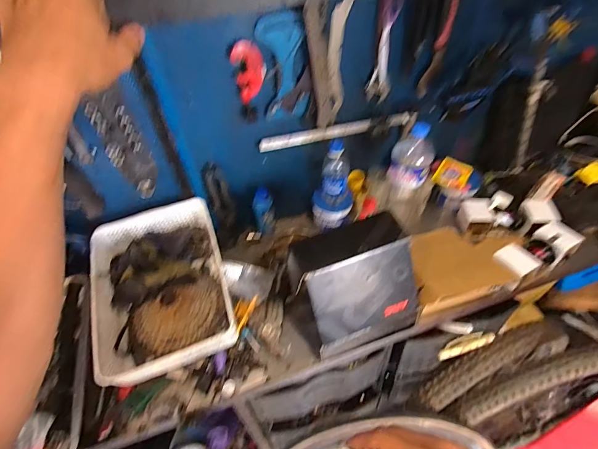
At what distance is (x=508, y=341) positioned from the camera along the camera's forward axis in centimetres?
86.4

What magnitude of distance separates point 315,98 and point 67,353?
696 millimetres

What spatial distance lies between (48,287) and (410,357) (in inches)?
31.45

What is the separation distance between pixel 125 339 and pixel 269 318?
0.285 metres

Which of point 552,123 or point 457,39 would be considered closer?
point 457,39

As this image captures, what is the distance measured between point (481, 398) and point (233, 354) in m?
0.626

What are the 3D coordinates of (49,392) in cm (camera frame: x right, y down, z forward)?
(-44.8, 30.1, 61.7)

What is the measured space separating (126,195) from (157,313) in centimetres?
26.7

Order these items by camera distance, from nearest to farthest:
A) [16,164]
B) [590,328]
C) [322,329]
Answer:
[16,164], [322,329], [590,328]

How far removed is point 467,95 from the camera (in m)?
0.838

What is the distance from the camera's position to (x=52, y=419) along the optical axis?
22.07 inches

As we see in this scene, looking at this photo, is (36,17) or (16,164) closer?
(16,164)

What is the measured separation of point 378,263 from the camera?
23.98 inches

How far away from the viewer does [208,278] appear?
0.714m

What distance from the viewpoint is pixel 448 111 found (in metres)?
0.869

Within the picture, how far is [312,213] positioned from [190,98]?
1.345ft

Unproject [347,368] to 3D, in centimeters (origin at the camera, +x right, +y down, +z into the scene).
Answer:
(10.6, 31.5, 75.4)

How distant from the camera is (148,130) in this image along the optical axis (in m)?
0.667

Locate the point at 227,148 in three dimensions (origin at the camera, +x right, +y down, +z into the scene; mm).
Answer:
(-158, -166, 757)

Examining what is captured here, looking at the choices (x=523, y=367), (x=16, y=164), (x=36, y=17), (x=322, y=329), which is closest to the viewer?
(x=16, y=164)

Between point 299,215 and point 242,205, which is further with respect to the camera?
point 299,215

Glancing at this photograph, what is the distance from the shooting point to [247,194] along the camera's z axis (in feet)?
2.791

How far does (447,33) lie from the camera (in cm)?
73.6
